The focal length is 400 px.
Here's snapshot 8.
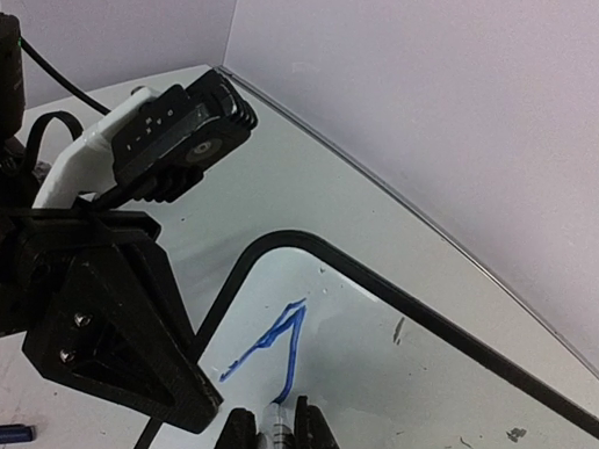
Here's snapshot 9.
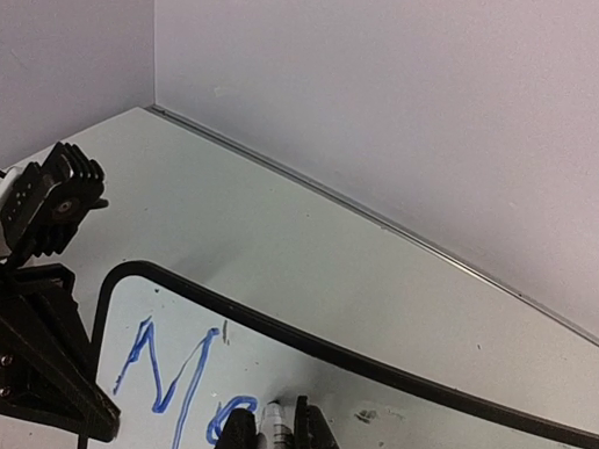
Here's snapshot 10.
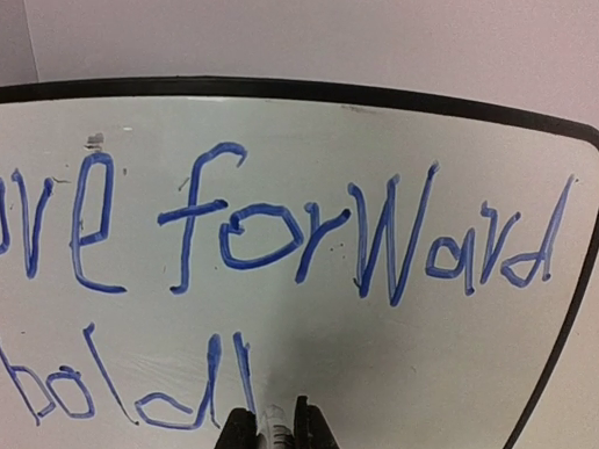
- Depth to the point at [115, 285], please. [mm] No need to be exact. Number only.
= 129
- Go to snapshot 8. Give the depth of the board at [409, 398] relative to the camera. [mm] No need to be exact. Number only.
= 123
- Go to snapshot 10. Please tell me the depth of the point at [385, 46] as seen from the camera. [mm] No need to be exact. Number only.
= 421
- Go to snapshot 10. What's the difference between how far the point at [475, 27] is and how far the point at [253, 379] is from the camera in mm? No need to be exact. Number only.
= 225
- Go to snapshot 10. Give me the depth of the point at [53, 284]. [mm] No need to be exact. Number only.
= 127
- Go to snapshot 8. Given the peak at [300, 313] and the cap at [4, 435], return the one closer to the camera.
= peak
